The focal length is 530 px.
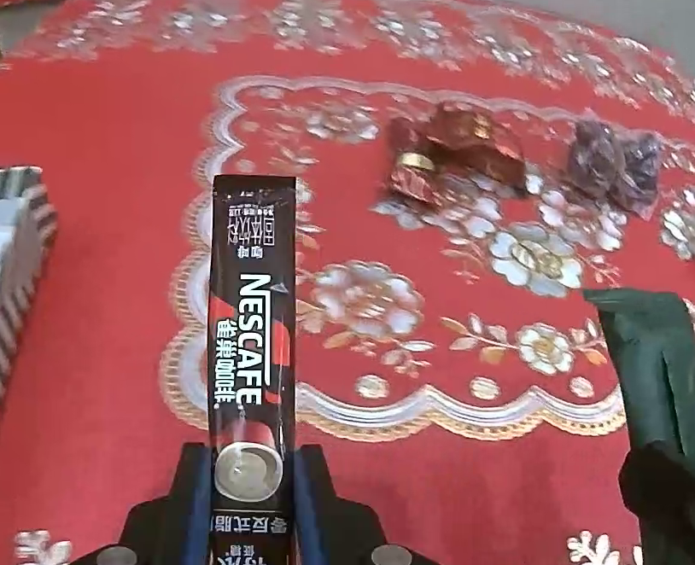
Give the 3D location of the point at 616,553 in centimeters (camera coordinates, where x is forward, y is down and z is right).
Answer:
(17.2, 10.4, 11.5)

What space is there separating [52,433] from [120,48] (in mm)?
355

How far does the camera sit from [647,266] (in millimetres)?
289

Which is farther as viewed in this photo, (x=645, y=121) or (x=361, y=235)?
(x=645, y=121)

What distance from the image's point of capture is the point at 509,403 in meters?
0.211

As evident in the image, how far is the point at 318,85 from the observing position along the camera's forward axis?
36.5 centimetres

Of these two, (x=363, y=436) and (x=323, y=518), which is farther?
(x=363, y=436)

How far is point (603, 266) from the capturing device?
0.280 m

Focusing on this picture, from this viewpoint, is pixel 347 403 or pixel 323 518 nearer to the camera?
pixel 323 518

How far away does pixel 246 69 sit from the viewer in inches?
14.73

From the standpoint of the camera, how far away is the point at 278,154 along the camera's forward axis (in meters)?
0.301

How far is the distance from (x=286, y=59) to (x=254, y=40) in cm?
4.8

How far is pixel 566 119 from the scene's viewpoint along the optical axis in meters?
0.398

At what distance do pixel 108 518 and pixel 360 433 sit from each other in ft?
0.322

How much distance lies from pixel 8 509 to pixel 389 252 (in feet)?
0.671

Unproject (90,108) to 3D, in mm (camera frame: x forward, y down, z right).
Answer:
(321, -126, -174)

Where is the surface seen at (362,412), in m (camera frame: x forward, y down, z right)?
(0.199, 0.050, 0.007)

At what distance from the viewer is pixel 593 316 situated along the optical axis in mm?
254

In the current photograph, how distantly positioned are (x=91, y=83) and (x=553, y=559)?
0.416m

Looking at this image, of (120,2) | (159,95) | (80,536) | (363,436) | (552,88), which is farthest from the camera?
(120,2)

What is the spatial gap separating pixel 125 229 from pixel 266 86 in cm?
16.9

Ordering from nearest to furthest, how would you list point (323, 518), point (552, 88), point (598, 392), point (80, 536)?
1. point (323, 518)
2. point (80, 536)
3. point (598, 392)
4. point (552, 88)

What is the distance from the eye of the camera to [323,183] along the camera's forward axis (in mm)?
288
